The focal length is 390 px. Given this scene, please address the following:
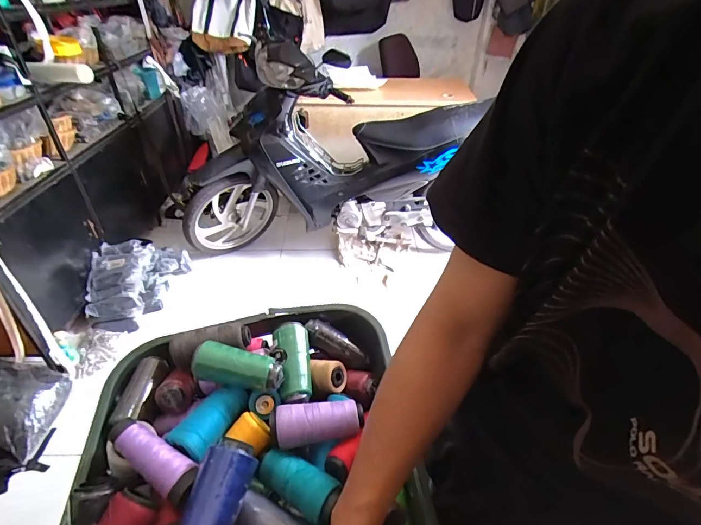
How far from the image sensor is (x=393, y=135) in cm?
167.0

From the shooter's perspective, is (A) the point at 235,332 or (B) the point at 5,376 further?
(B) the point at 5,376

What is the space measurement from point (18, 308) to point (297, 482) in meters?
1.338

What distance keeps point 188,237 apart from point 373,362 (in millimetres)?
1532

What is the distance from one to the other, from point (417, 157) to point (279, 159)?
0.597m

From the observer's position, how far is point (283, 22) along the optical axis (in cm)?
236.7

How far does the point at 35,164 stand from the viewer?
53.64 inches

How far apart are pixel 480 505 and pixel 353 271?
5.323 feet

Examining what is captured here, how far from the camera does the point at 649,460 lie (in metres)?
0.227

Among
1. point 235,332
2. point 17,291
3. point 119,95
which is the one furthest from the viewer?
point 119,95

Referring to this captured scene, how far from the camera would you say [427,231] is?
1.989m

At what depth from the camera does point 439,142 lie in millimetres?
1637

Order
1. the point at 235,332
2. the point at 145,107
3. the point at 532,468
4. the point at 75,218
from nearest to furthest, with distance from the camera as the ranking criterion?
the point at 532,468 → the point at 235,332 → the point at 75,218 → the point at 145,107

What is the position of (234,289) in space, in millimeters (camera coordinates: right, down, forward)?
(-617, 145, 2063)

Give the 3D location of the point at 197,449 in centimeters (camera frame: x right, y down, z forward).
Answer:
(-18.2, 22.3, 46.0)

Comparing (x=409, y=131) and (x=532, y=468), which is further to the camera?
(x=409, y=131)

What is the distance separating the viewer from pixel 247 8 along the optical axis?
7.619ft

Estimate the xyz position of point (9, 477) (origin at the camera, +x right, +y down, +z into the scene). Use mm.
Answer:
(-1047, 661, 1184)

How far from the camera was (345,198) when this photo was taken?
1.910 meters

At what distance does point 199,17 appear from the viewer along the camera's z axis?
7.277 feet

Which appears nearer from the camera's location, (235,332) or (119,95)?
(235,332)

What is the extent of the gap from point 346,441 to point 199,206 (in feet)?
4.890

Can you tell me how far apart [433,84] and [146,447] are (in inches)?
107.53
